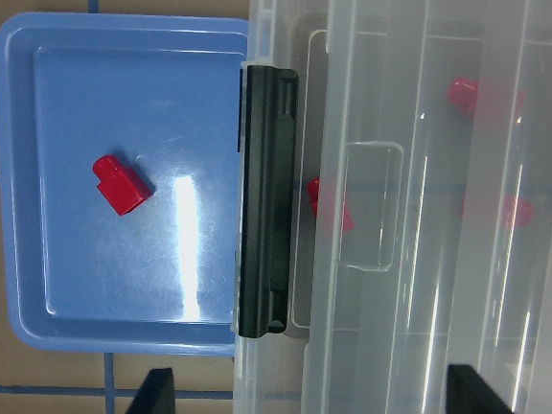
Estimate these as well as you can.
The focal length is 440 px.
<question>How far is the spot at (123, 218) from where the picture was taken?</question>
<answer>roughly 46.2 cm</answer>
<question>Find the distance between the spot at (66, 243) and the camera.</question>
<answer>roughly 46.6 cm</answer>
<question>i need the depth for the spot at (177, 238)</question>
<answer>roughly 46.5 cm</answer>
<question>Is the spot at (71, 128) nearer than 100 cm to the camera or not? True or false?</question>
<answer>true</answer>
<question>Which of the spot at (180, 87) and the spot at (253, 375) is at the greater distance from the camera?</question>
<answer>the spot at (180, 87)</answer>
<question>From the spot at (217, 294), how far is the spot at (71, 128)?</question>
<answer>roughly 22.6 cm</answer>
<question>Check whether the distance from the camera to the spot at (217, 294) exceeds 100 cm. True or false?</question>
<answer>false</answer>
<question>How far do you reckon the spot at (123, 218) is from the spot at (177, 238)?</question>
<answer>roughly 6.0 cm</answer>
